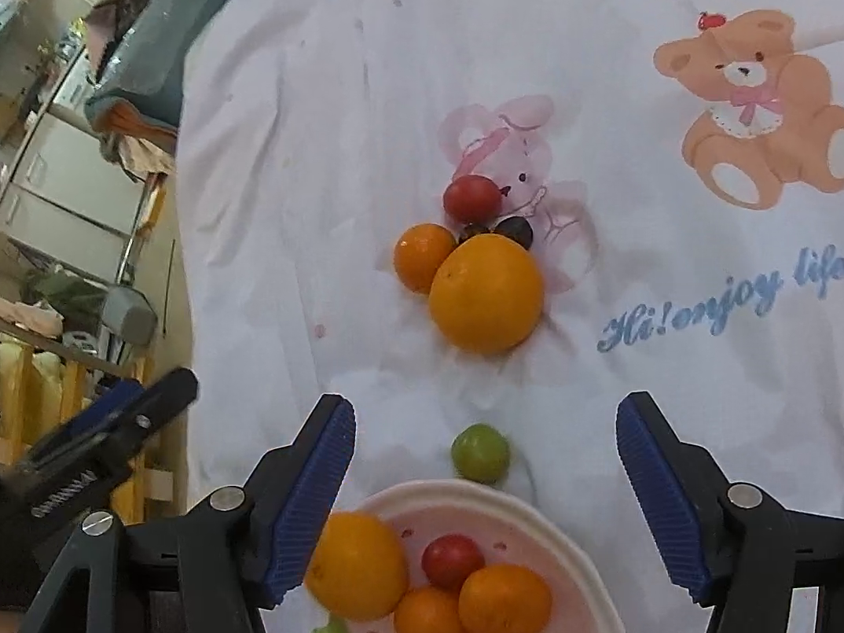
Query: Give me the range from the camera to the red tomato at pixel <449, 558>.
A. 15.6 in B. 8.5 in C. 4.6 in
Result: B.
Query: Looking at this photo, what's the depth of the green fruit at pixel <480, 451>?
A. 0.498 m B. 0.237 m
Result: B.
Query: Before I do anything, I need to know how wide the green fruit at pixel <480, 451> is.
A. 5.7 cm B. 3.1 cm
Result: B.
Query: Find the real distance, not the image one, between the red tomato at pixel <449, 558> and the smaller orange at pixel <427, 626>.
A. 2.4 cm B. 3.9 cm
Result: B.
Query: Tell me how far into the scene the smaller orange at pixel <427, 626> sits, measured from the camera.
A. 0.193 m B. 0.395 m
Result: A.
